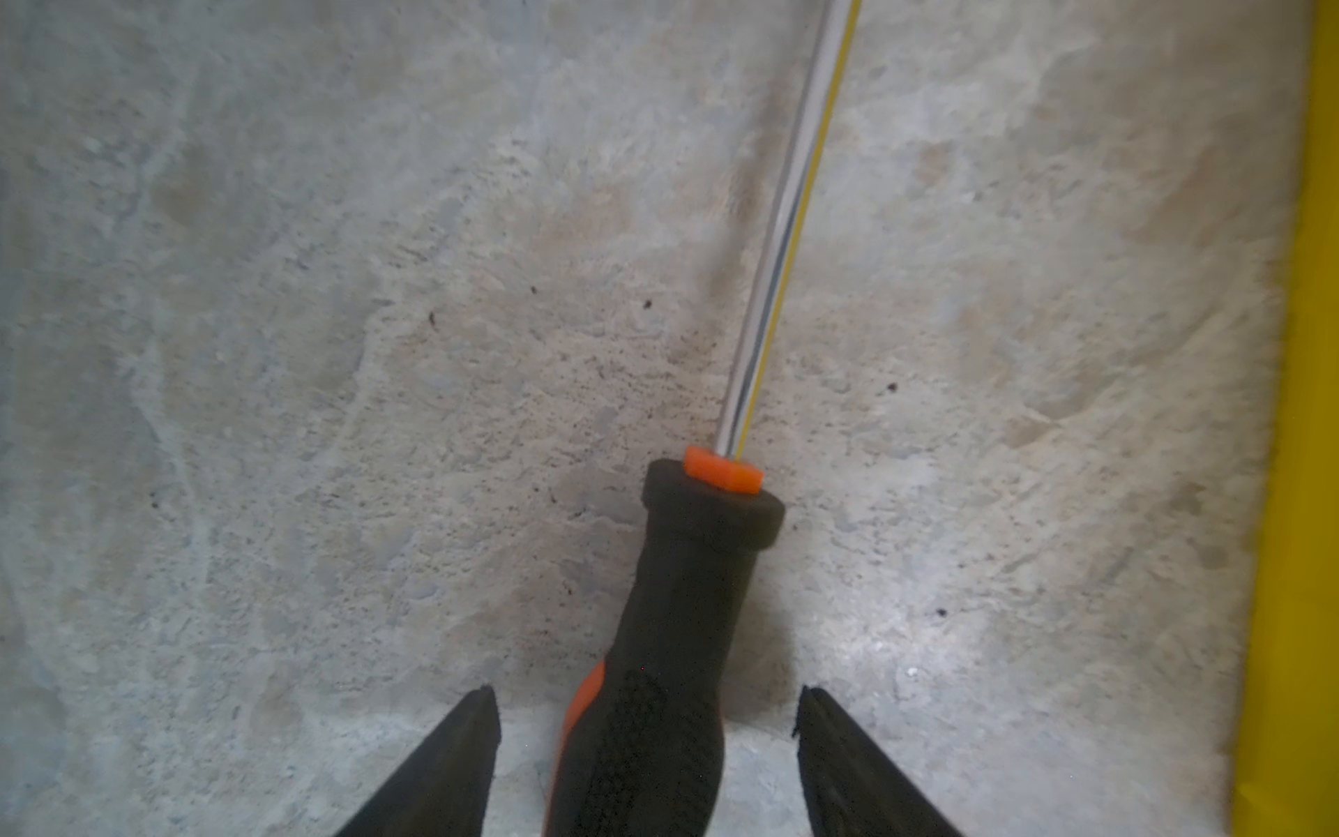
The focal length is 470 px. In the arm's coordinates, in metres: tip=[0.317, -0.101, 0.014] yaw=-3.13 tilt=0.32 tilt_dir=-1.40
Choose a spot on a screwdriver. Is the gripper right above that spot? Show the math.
Screwdriver: at (644, 736)
Spot straight below the gripper: (654, 699)
Offset right in the image: about -0.001 m
Offset up in the image: about 0.006 m, after correcting for the viewing angle (in raw pixels, the point is below the landing spot)
Image right, in the arm's axes = (cos(yaw), sin(yaw)) = (cos(-3.13), sin(-3.13)) = (-1.000, -0.012)
Image up, in the arm's axes = (-sin(yaw), cos(yaw)) = (0.012, -1.000)
Move = offset right * image right + offset up * image up = -0.001 * (-1.000, -0.012) + 0.006 * (0.012, -1.000) = (0.001, -0.006) m
Target = tip + move = (0.317, -0.101) + (0.001, -0.006) = (0.318, -0.107) m
Length of the move = sqrt(0.001^2 + (-0.006)^2) = 0.006 m
Lined up (within 0.02 m)? 0.006 < 0.02, so yes
